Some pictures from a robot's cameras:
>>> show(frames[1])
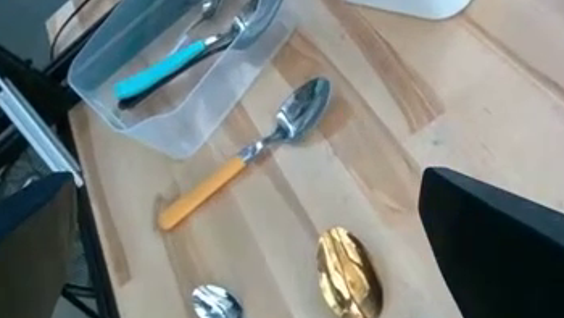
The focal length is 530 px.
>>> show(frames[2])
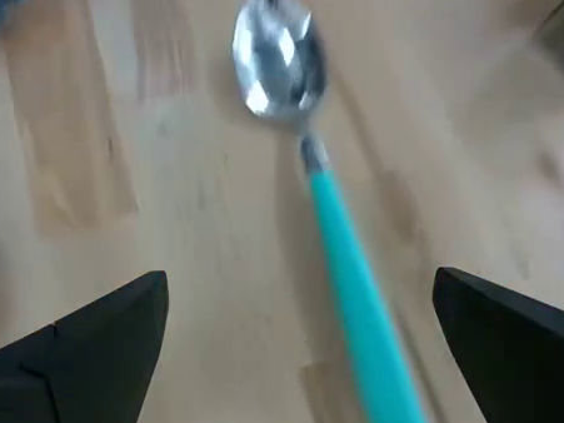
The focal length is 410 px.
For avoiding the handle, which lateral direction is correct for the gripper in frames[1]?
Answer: right
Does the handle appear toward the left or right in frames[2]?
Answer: right
